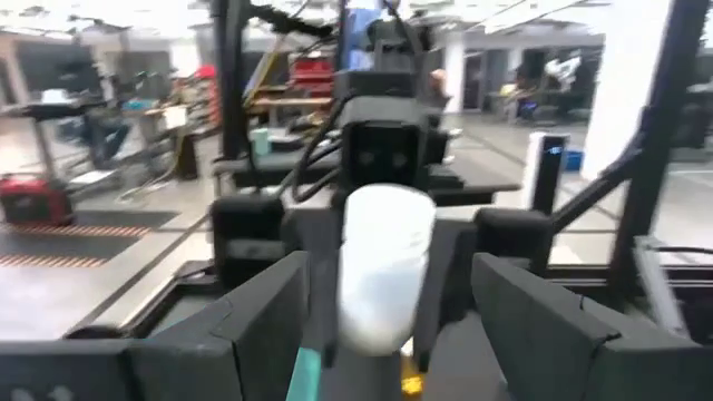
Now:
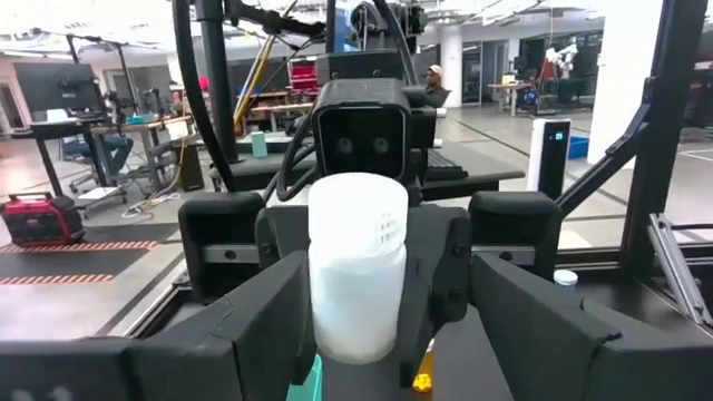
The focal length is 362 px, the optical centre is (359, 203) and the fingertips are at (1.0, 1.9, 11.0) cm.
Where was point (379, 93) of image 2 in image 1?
[400, 113]
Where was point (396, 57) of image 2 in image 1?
[411, 77]
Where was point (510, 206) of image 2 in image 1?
[510, 223]
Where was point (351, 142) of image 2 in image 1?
[373, 156]
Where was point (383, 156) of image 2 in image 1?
[399, 169]
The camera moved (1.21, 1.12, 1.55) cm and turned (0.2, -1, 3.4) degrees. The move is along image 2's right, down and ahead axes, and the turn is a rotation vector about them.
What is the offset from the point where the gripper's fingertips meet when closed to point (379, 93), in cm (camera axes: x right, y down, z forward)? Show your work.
Same point in image 1: (400, 113)
Lens distortion: small
Without the rotation = (400, 113) rotated by (-0.2, 1, -3.4) degrees = (401, 112)
Parallax in x = 401 - 379 = 22 px
Pixels from centre = 401 - 359 = 42 px
Depth = (focal length * move right - pixels from centre * move ahead) / parallax = (362 * 1.21 - 42 * 1.55) / 22 = (438.02 - 65.1) / 22 = 372.92 / 22 = 17.0 cm
Right of the camera = (x - centre x) * depth / focal length = (379 - 359) * 17.0 / 362 = 0.9 cm
Down from the camera = (y - centre y) * depth / focal length = (93 - 203) * 17.0 / 362 = -5.2 cm
From the fingertips = (right, down, depth) - fingertips = (0.9, -5.2, 17.0) - (1.0, 1.9, 11.0) = (-0.1, -7.1, 6.0) cm
Between the fingers? no
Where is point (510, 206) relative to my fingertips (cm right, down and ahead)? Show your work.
Same point in image 1: (510, 223)
Lens distortion: small
Without the rotation = (510, 223) rotated by (-0.2, 1, -3.4) degrees = (518, 215)
Parallax in y = 215 - 206 = 9 px, too small to triangulate
Depth: about 17.2 cm
Right of the camera = (x - centre x) * depth / focal length = (510 - 359) * 17.2 / 362 = 7.2 cm
Down from the camera = (y - centre y) * depth / focal length = (206 - 203) * 17.2 / 362 = 0.1 cm
From the fingertips = (right, down, depth) - fingertips = (7.2, 0.1, 17.2) - (1.0, 1.9, 11.0) = (6.2, -1.8, 6.2) cm
Between the fingers? no
